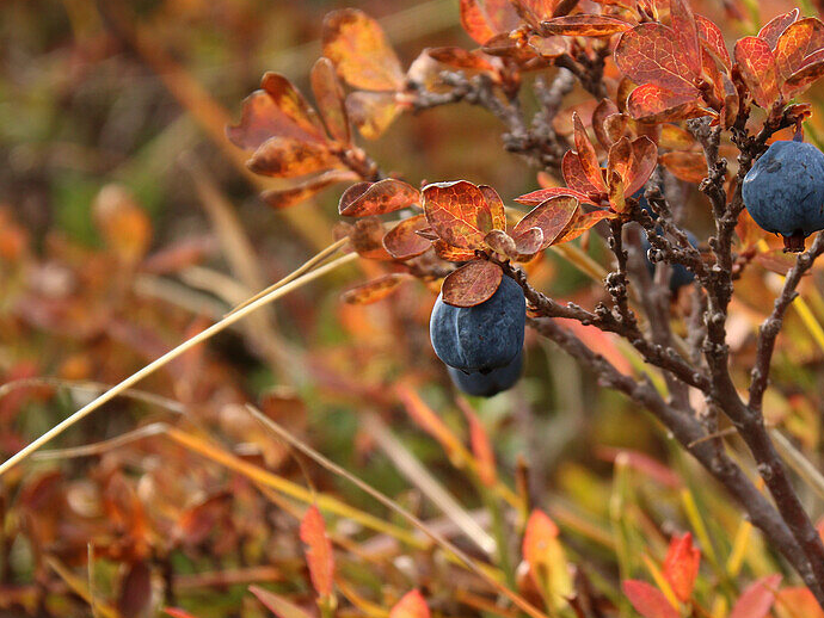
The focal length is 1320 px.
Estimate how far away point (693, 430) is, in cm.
14.4
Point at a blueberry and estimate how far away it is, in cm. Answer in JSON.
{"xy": [793, 191], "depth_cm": 11.7}
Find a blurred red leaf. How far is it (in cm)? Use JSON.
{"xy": [317, 551], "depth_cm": 14.8}
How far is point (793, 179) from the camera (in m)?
0.116
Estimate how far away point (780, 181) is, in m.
0.117
